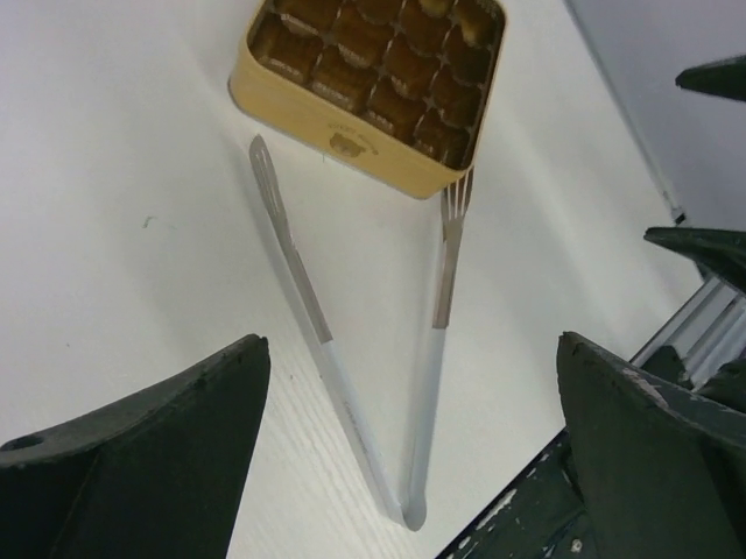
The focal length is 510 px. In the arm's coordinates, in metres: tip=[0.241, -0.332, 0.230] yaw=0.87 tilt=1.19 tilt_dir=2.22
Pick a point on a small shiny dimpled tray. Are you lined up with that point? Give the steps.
Small shiny dimpled tray: at (391, 57)
Where the gripper would land if lowered vertically: (259, 382)
Offset right in the picture ~ 0.068 m
Offset up in the picture ~ 0.239 m
Picture right, in the arm's axes = (cos(yaw), sin(yaw)) = (cos(0.87), sin(0.87)) = (0.645, 0.764)
Picture up, in the arm's axes = (-sin(yaw), cos(yaw)) = (-0.764, 0.645)
Move = offset right * picture right + offset up * picture up = 0.068 * (0.645, 0.764) + 0.239 * (-0.764, 0.645) = (-0.139, 0.206) m
Target = tip + move = (0.241, -0.332) + (-0.139, 0.206) = (0.102, -0.126) m
Length of the move = sqrt((-0.139)**2 + 0.206**2) = 0.249 m
Lined up (within 0.02 m)? 0.249 >= 0.02, so no
